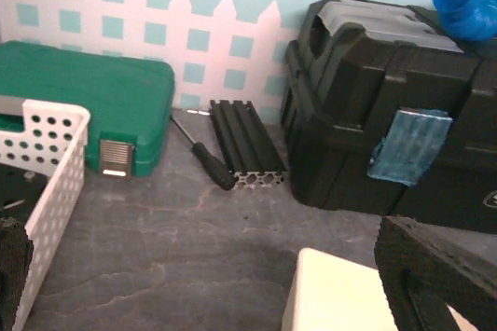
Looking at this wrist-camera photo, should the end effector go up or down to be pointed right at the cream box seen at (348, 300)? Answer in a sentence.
Seen from the hand camera, aiming at the cream box seen at (348, 300) calls for a shift down.
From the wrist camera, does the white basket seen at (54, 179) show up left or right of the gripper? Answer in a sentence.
Compared with the jaws, the white basket seen at (54, 179) is off to the left.
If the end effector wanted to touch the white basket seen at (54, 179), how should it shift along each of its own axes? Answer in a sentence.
The fingertips will meet the white basket seen at (54, 179) after a gripper-frame move of 11.4 cm to the left, 8.0 cm down and 15.4 cm forward.
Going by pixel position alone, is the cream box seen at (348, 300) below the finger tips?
Yes.
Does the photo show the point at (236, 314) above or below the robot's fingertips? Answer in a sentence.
The point at (236, 314) appears below the robot's fingertips in the photo.
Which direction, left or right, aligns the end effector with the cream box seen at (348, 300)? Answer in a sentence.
Horizontally, the cream box seen at (348, 300) is offset from the gripper to the right.
